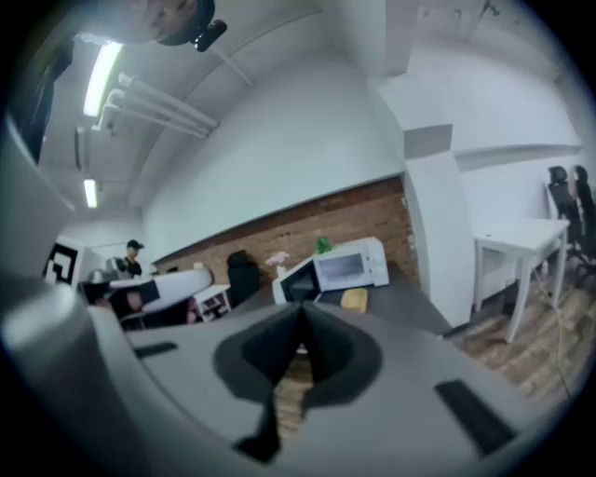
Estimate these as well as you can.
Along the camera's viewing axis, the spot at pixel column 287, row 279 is sixty-one centimetres out.
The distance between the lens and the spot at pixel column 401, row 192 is ninety-four centimetres.
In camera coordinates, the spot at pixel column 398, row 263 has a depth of one hundred centimetres.
